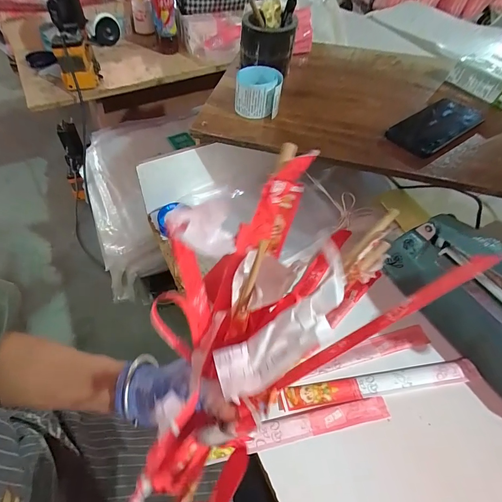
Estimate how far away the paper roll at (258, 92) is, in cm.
52.1
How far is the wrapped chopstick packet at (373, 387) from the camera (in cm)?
42.1
